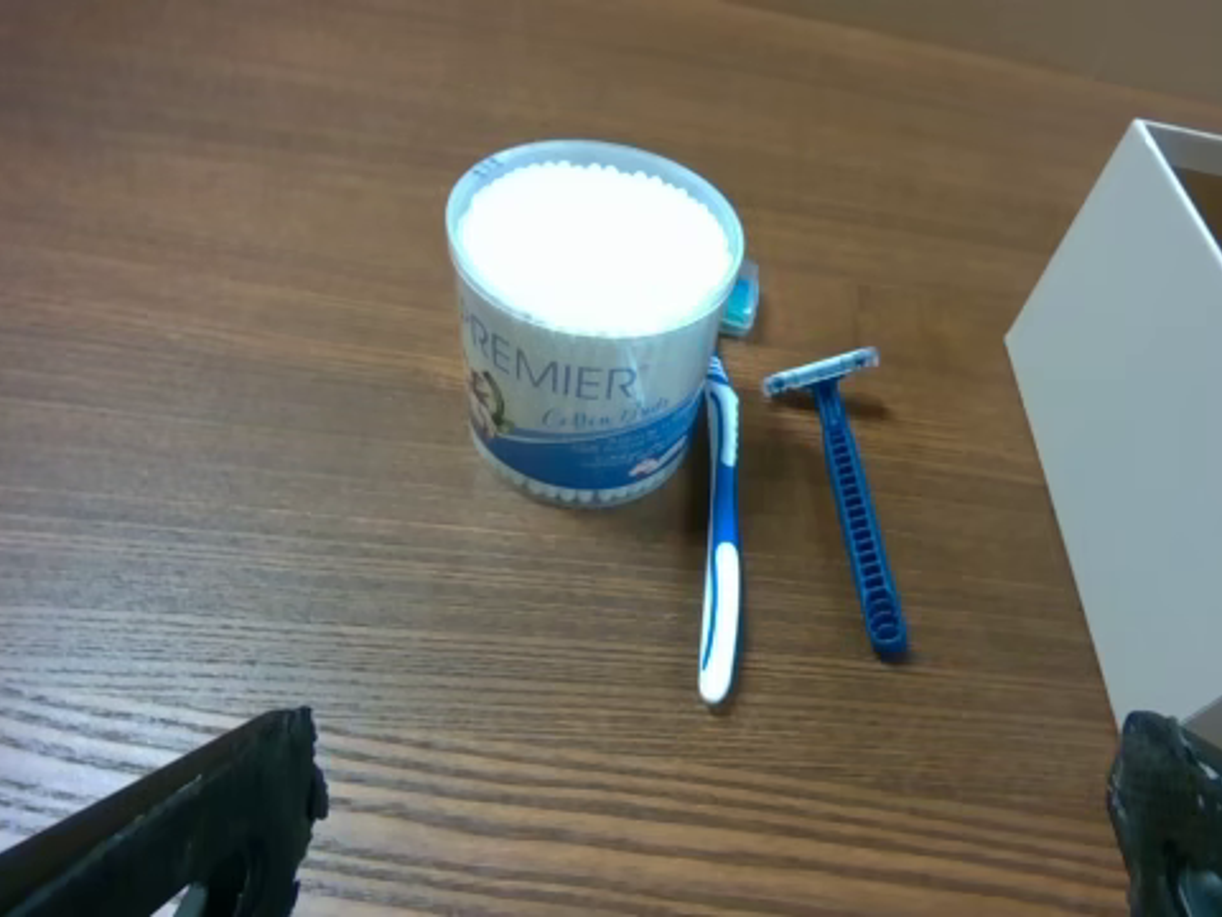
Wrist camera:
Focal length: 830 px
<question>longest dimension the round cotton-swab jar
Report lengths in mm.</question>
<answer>approximately 107 mm</answer>
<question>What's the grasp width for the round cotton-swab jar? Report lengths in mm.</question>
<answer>approximately 67 mm</answer>
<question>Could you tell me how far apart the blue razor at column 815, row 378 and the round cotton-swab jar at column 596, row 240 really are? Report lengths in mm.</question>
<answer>approximately 106 mm</answer>
